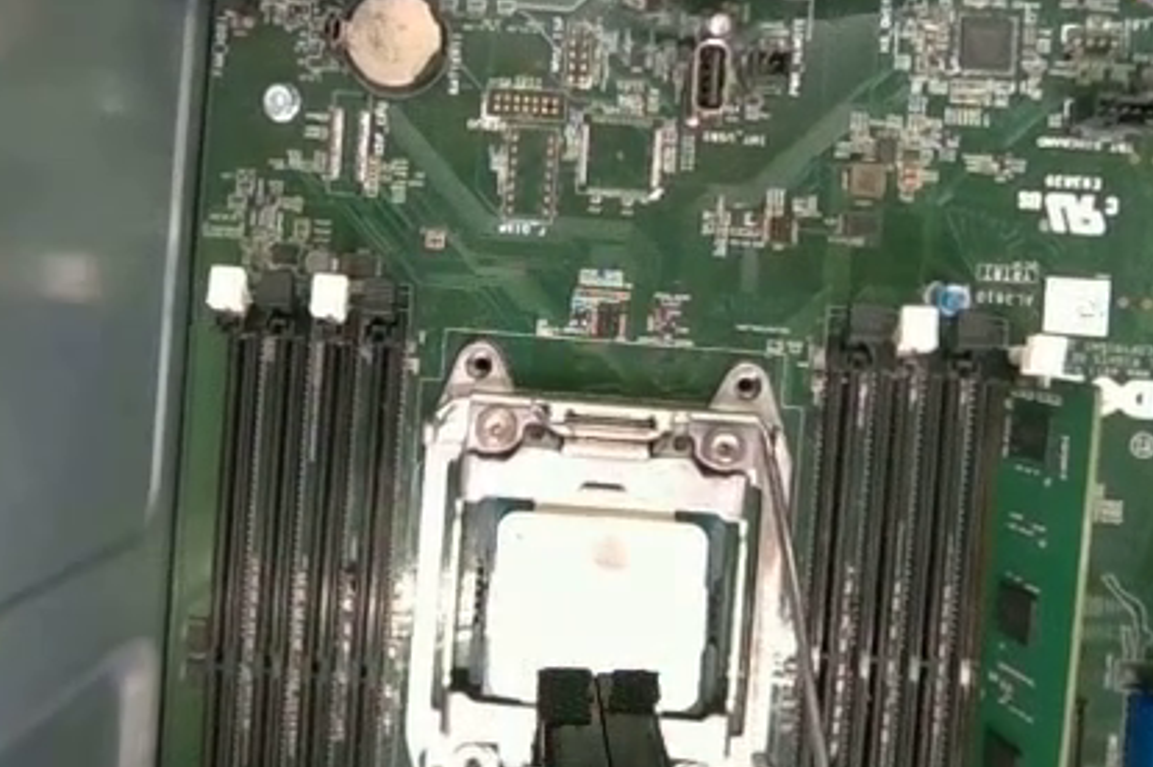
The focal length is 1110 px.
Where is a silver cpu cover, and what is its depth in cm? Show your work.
Position in the image: (593, 532)
Edge pixels: (417, 566), (780, 584)
Span in the image = √((780 - 417)² + (584 - 566)²) = 363 px
Actual span ≈ 7.5 cm
Distance = focal length · actual span / span in the image = 1110 · 7.5 / 363 = 22.9 cm
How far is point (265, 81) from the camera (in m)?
0.234
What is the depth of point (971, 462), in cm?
22.4
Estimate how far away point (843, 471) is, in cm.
22.5
